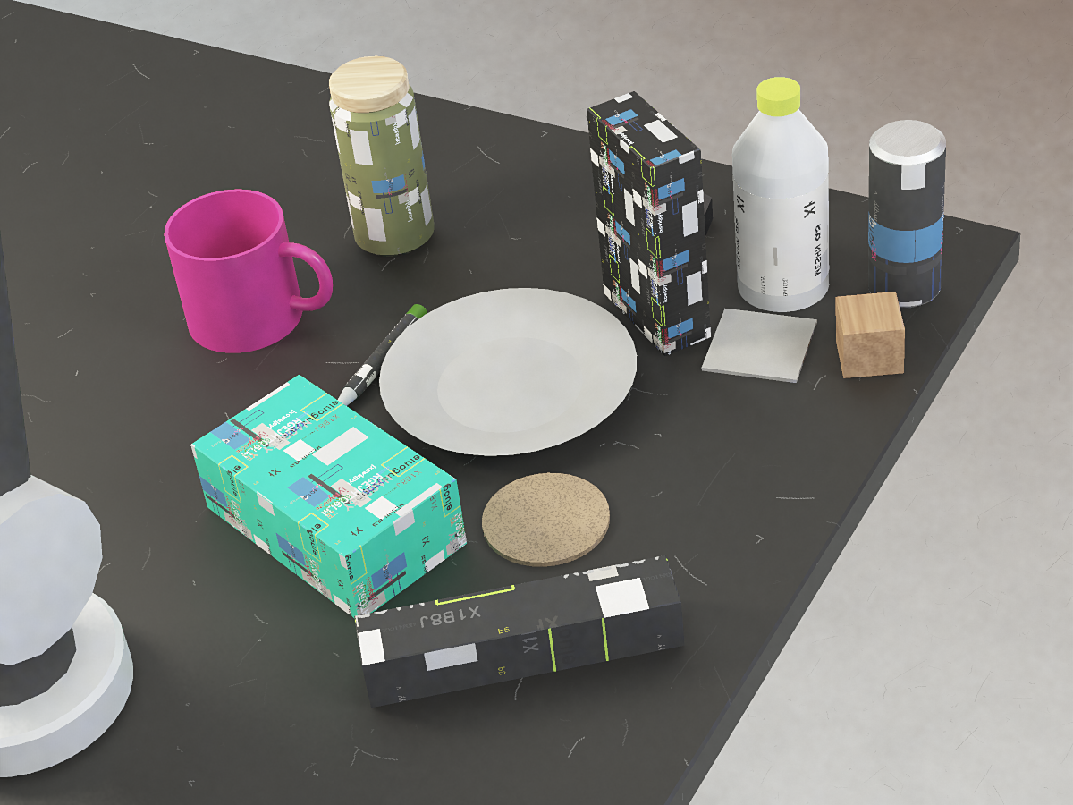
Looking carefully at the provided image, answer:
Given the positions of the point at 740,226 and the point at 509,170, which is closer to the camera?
the point at 740,226

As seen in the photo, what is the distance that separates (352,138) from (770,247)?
0.322 m

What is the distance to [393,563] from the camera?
1363 mm

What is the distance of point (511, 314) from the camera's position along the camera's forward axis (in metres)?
1.571

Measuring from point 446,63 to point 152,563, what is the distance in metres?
1.718

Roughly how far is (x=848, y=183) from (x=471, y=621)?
1541 mm

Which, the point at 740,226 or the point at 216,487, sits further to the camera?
the point at 740,226

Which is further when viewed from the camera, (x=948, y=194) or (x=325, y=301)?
(x=948, y=194)

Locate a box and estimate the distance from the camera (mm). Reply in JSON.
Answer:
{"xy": [650, 221], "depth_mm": 1463}

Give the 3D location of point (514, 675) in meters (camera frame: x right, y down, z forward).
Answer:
(-0.014, 0.169, 1.312)

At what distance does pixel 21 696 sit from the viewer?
1.289 meters

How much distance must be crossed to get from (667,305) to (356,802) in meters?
0.444

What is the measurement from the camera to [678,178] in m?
1.444

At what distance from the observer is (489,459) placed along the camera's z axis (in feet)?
4.824

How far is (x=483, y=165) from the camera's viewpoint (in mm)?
1742

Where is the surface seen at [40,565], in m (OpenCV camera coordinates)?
(-0.287, 0.094, 1.229)

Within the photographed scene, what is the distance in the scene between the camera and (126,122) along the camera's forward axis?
184.5 centimetres

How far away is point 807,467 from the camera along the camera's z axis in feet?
4.704

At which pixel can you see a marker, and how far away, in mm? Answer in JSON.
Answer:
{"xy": [377, 358], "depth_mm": 1546}
